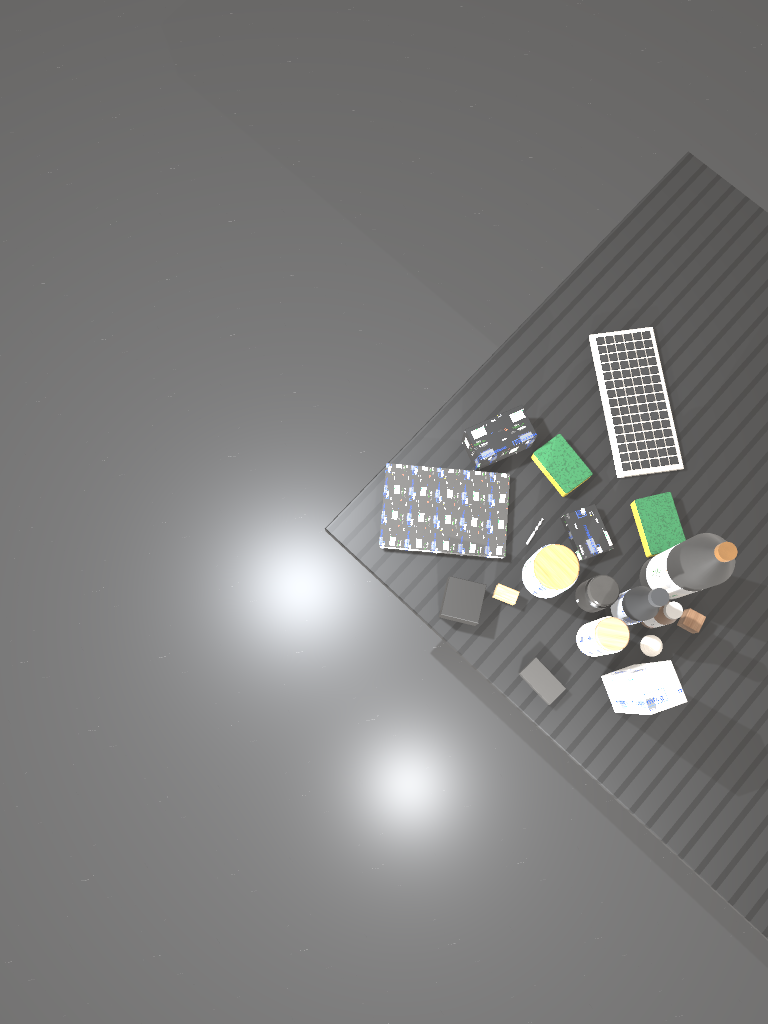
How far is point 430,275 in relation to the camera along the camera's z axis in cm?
273.1

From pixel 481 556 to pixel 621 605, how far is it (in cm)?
27.9

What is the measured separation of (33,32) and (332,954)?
123.35 inches

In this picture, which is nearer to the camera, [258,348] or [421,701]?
[421,701]

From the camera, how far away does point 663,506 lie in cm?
160.9

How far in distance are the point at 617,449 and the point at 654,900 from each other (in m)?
1.41

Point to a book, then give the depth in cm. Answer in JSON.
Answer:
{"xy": [445, 511], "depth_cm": 161.7}

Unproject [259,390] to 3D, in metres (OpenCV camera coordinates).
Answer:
(-0.391, -0.382, 2.645)

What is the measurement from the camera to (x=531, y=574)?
1515mm

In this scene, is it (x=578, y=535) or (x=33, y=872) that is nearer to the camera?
(x=578, y=535)

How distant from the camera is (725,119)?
2858mm

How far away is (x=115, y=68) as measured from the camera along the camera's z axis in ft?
9.49

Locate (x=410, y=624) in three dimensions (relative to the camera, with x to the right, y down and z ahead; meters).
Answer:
(0.078, 0.333, 2.490)

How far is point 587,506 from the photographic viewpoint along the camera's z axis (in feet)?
5.30

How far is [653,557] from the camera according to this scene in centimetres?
158.1

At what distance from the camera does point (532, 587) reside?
155.7cm

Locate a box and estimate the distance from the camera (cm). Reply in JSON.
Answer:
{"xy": [586, 532], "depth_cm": 160.3}

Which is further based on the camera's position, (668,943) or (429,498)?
(668,943)

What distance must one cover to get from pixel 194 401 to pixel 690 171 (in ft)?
5.09
